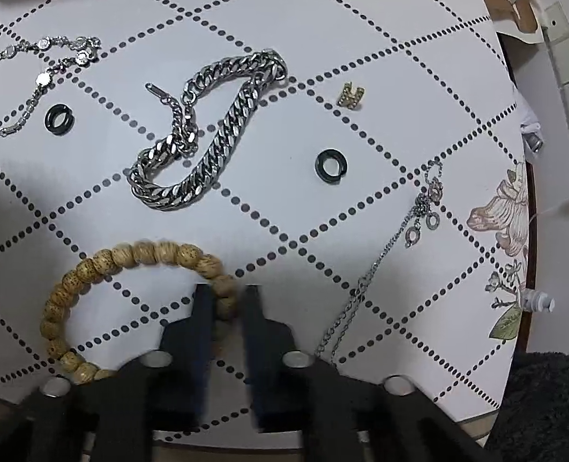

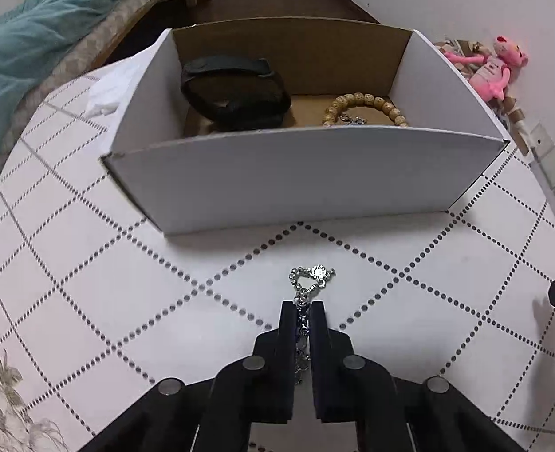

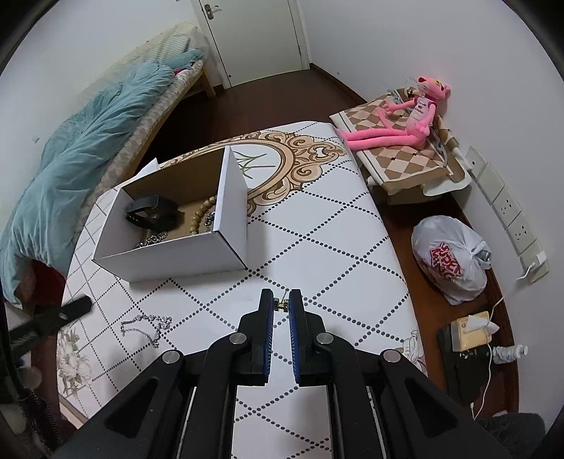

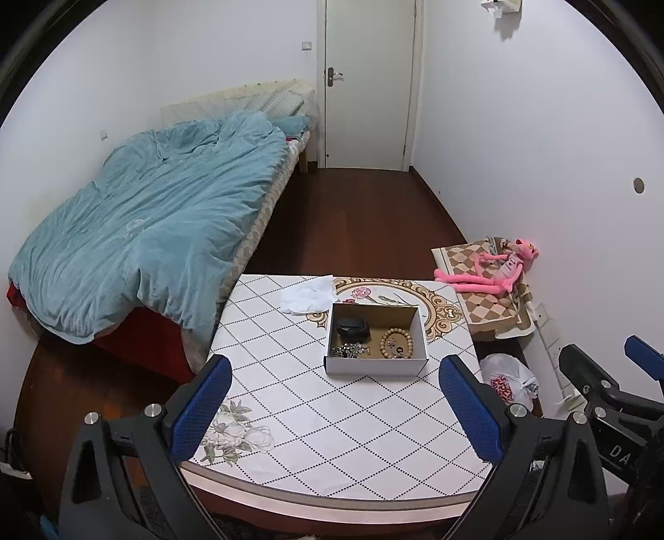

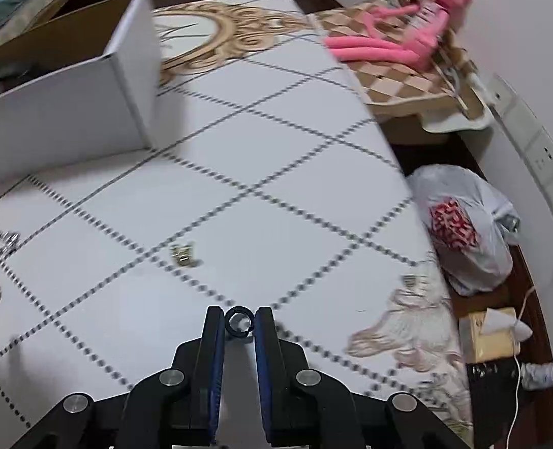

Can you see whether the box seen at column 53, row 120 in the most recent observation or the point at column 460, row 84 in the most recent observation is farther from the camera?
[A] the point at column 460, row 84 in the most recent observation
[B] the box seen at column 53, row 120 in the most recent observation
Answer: A
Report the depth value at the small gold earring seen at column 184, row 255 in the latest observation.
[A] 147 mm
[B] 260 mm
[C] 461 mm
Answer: A
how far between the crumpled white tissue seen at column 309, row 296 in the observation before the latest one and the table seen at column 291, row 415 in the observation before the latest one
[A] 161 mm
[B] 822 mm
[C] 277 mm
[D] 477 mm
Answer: C
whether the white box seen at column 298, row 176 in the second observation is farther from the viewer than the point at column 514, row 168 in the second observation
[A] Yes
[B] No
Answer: B
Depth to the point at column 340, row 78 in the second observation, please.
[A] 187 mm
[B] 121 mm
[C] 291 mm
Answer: A
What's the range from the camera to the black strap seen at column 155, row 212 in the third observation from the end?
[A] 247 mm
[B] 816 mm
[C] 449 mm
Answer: A
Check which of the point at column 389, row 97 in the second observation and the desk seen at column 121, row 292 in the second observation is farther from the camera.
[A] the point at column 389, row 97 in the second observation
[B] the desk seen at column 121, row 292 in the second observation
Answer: A
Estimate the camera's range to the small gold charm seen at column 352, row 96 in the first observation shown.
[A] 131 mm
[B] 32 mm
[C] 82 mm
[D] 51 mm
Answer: A
